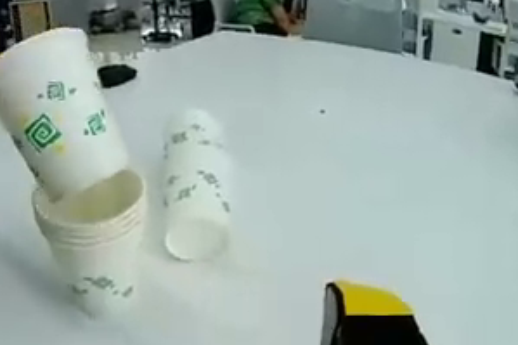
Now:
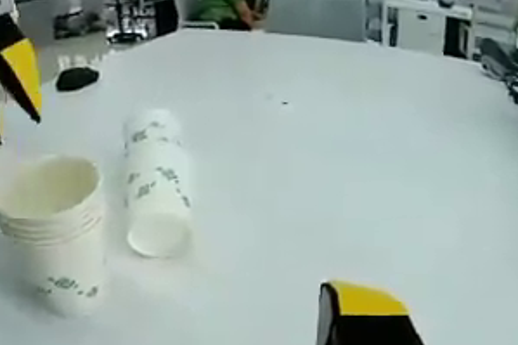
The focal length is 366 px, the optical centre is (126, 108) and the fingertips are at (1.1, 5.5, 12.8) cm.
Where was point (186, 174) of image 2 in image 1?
[227, 178]
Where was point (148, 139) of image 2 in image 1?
[188, 141]
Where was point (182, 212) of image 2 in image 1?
[221, 217]
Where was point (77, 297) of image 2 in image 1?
[112, 296]
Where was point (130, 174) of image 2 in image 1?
[170, 176]
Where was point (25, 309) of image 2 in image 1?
[56, 306]
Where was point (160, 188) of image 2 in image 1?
[200, 191]
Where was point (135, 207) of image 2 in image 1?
[175, 209]
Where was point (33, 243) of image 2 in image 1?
[66, 242]
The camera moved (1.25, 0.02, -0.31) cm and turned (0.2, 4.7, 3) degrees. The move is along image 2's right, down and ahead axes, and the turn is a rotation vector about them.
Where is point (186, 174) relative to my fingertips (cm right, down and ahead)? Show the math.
Match in image 1: (227, 178)
Lens distortion: too large to triangulate
Depth: about 32.1 cm
Right of the camera: about 5.4 cm
Down from the camera: about 5.9 cm
Offset = (right, down, depth) - fingertips = (5.4, 5.9, 32.1) - (1.1, 5.5, 12.8) = (4.3, 0.4, 19.3) cm
Between the fingers? no
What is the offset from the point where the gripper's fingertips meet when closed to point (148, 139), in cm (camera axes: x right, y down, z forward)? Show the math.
Match in image 1: (188, 141)
Lens distortion: too large to triangulate
Depth: about 37.9 cm
Right of the camera = (x - centre x) * depth / focal length = (148 - 126) * 37.9 / 366 = 2.3 cm
Down from the camera = (y - centre y) * depth / focal length = (139 - 108) * 37.9 / 366 = 3.2 cm
Offset = (right, down, depth) - fingertips = (2.3, 3.2, 37.9) - (1.1, 5.5, 12.8) = (1.2, -2.3, 25.1) cm
Between the fingers? no
